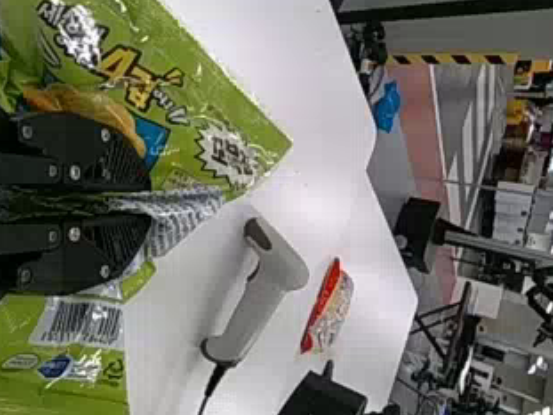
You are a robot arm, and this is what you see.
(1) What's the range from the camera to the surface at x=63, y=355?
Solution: 22.2 cm
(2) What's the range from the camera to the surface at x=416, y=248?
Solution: 353.9 cm
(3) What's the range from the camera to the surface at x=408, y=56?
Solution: 254.7 cm
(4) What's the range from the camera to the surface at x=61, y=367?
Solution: 22.3 cm
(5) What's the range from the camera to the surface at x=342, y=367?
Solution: 95.8 cm
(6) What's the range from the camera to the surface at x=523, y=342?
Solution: 768.4 cm
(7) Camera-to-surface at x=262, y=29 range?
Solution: 41.0 cm
